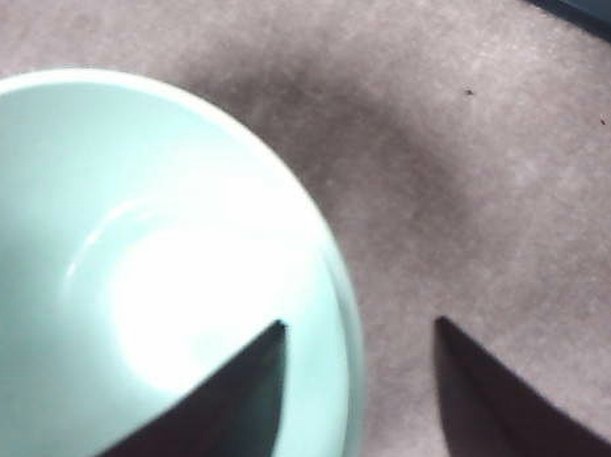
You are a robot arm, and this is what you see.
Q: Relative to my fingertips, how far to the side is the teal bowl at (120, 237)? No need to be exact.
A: Left 3 in
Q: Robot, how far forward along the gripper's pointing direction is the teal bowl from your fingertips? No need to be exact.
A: 2 in
